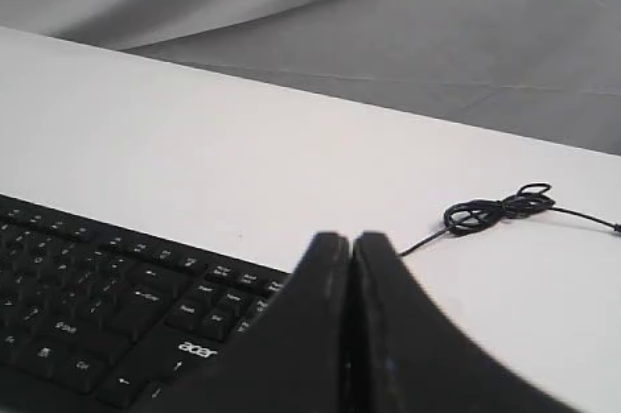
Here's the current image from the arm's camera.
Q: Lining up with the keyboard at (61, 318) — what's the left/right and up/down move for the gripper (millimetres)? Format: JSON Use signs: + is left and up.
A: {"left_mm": 160, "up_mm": -159}
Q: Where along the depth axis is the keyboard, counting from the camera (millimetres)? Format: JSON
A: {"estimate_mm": 377}
